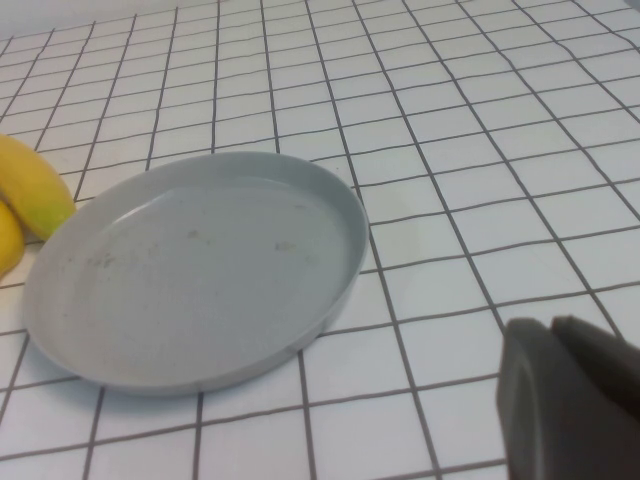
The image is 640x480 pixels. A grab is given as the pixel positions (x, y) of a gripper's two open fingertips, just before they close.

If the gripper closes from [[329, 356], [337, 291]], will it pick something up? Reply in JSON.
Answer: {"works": false, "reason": "slips"}

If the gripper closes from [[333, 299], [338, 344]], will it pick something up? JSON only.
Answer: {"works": false, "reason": "slips"}

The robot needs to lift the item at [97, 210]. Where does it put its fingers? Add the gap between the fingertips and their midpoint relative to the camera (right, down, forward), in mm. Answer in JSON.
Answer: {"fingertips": [[308, 297], [383, 323]], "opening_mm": 43, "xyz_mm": [13, 29, 307]}

